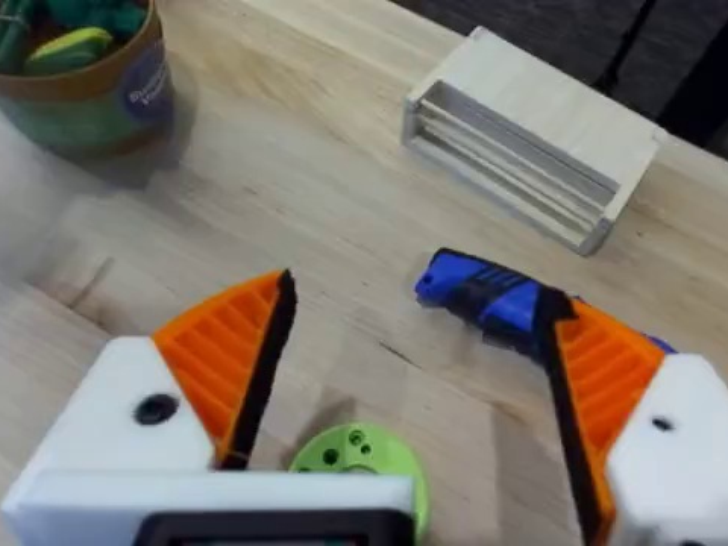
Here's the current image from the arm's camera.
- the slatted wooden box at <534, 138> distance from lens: 41.8 centimeters
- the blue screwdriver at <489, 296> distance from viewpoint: 37.6 centimeters
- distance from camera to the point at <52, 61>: 39.1 centimeters
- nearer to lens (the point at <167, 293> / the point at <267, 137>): the point at <167, 293>
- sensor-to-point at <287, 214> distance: 44.0 centimeters
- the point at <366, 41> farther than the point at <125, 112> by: 11.4 centimeters
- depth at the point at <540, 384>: 38.4 centimeters
